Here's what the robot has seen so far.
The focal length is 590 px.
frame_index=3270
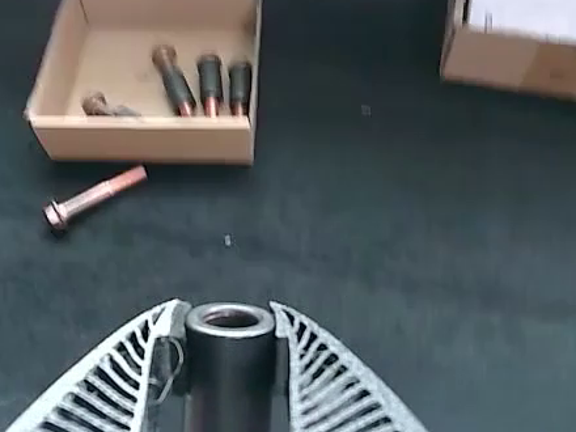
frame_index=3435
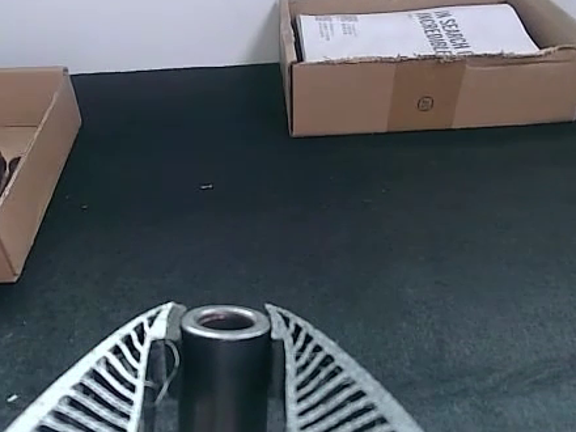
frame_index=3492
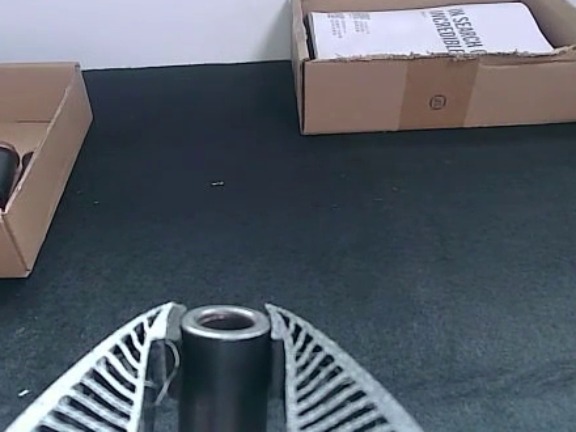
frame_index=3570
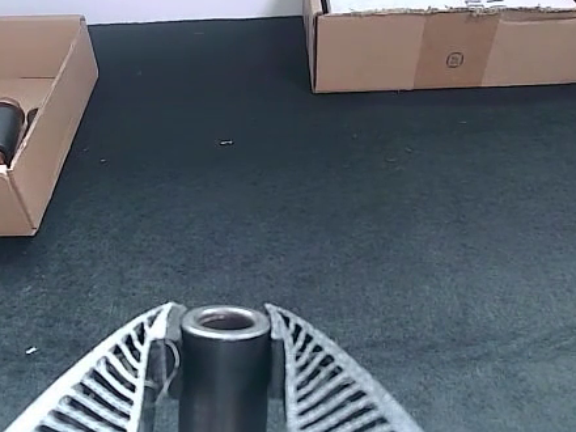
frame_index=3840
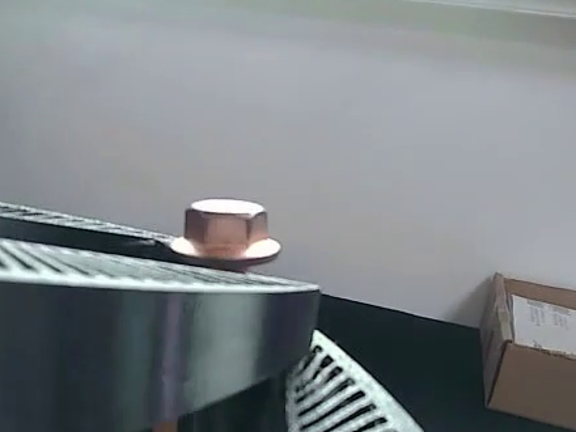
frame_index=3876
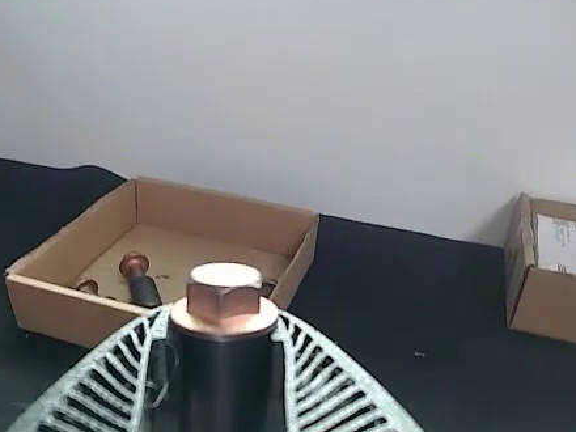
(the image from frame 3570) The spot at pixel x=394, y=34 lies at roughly thirty-six centimetres from the camera.
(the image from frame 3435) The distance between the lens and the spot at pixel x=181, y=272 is thirty centimetres.
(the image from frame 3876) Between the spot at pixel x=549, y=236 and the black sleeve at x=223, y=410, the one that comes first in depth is the black sleeve at x=223, y=410.
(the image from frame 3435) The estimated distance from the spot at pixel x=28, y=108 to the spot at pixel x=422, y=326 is twenty-nine centimetres.
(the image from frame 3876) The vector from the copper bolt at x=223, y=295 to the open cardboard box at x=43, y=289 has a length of twenty-seven centimetres.
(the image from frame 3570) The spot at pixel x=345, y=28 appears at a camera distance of thirty-five centimetres.
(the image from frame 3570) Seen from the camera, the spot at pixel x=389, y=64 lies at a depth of thirty-seven centimetres.
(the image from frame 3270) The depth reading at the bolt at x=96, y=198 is forty-one centimetres.
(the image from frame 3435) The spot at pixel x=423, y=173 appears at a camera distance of thirty-six centimetres.
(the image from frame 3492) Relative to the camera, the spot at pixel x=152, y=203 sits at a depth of thirty-five centimetres.
